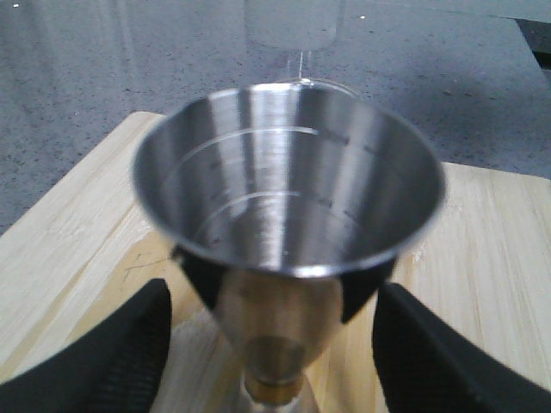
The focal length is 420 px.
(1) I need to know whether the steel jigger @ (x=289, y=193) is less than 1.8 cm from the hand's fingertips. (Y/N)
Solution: N.
